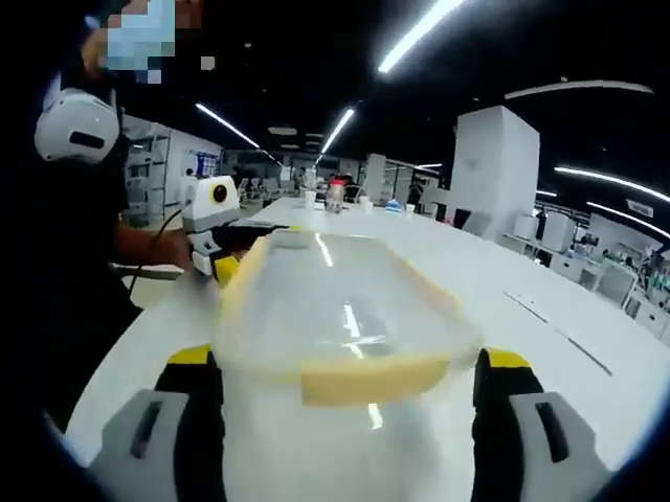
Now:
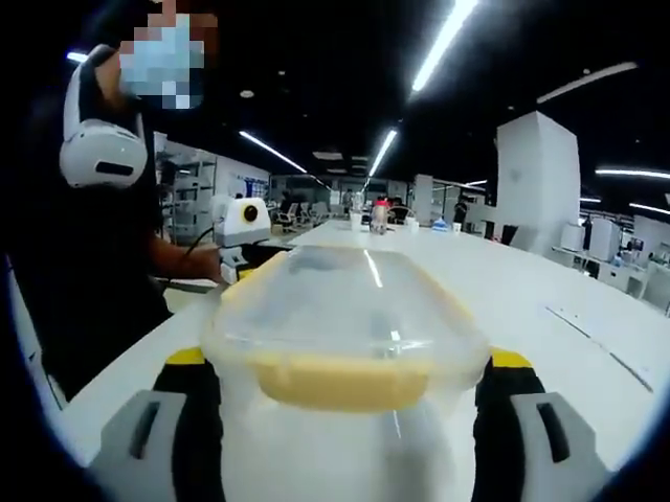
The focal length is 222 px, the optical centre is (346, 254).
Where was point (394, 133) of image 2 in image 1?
[351, 112]
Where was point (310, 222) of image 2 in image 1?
[260, 197]
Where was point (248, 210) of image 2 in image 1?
[217, 190]
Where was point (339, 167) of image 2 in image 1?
[292, 143]
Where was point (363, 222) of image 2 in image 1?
[317, 199]
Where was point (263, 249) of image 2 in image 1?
[236, 232]
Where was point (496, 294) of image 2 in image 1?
[455, 277]
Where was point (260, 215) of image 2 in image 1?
[229, 196]
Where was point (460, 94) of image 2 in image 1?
[426, 81]
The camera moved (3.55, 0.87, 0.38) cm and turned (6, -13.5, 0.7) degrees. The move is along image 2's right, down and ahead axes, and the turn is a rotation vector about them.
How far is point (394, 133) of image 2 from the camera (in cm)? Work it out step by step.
Match in image 1: (351, 112)
Lens distortion: too large to triangulate
Depth ≈ 398.6 cm
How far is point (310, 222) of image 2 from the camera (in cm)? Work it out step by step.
Match in image 1: (260, 197)
Lens distortion: too large to triangulate
Depth ≈ 573.0 cm
